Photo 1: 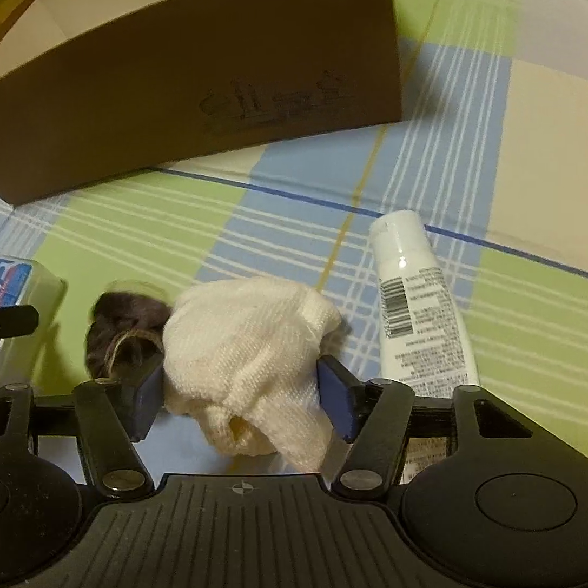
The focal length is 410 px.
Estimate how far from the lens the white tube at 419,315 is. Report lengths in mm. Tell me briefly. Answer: Roughly 162 mm from the viewpoint.
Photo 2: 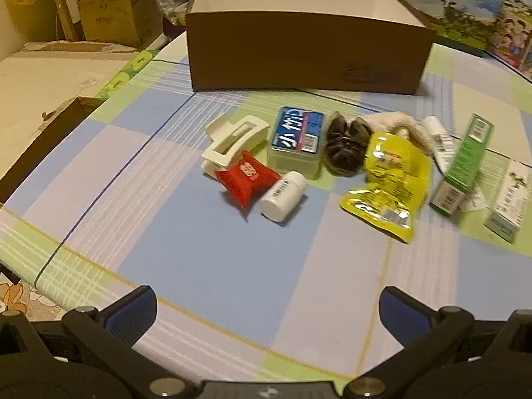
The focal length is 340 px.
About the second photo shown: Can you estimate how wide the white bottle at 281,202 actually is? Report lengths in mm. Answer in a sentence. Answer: I'd estimate 29 mm.
